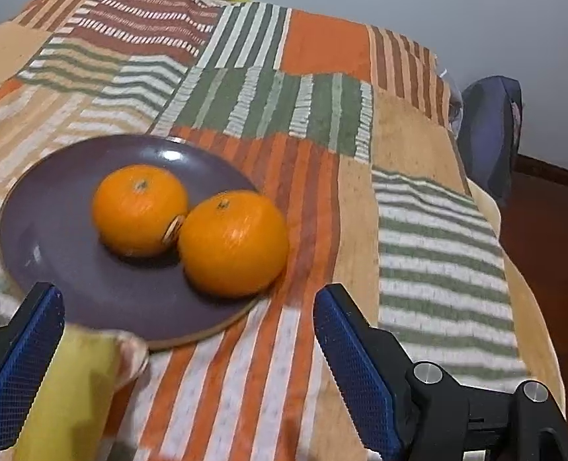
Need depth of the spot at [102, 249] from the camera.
Approximately 25.5 centimeters
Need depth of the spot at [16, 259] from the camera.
Approximately 21.5 centimeters
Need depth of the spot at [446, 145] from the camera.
Approximately 45.6 centimeters
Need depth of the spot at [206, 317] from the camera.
Approximately 23.2 centimeters
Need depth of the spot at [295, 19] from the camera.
Approximately 53.4 centimeters
